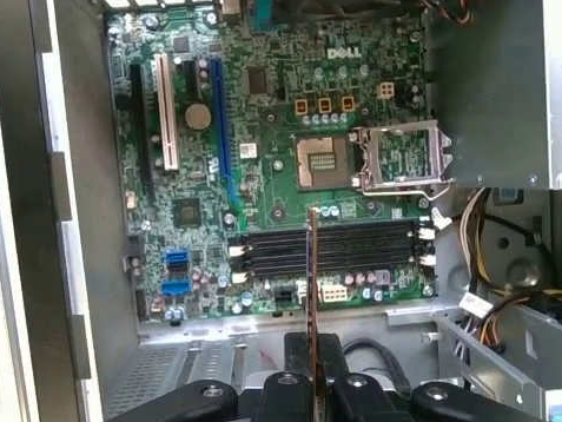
How far does the camera sit from the motherboard @ [268, 158]?
[A] 232 millimetres
[B] 370 millimetres
Answer:
[B]
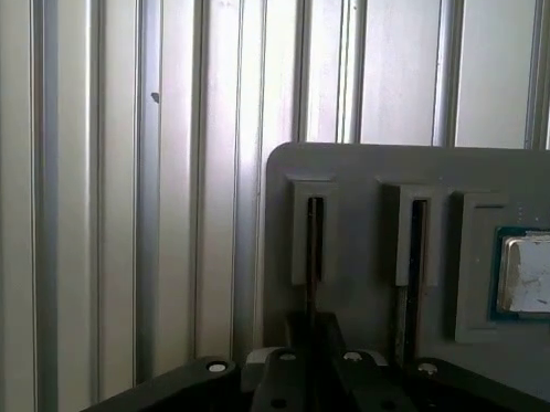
How far does the camera sit from the grey holder @ [367, 169]?
[A] 167 millimetres
[B] 269 millimetres
Answer:
[A]
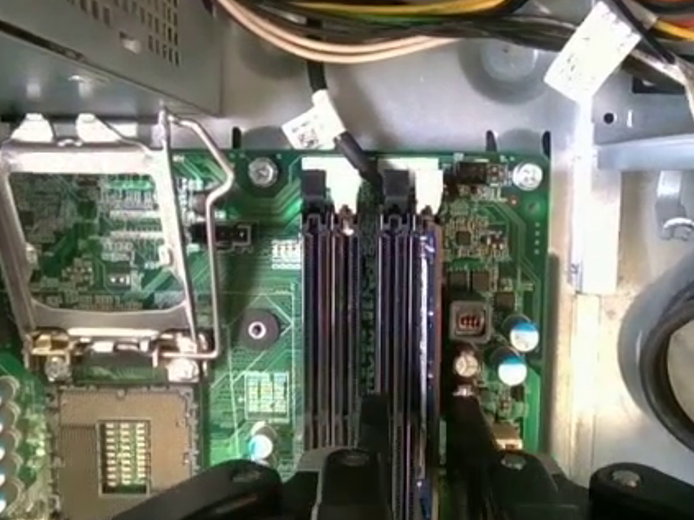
How far does the camera sit from the ram @ [419, 332]?
[A] 168 millimetres
[B] 238 millimetres
Answer:
[A]
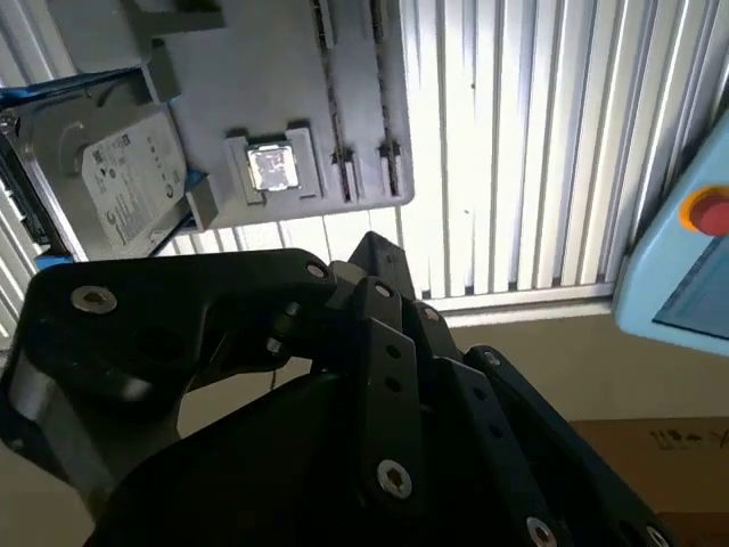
How far does the camera sit from the red button @ [713, 213]?
[A] 156 millimetres
[B] 321 millimetres
[C] 658 millimetres
[D] 1352 millimetres
Answer:
[B]
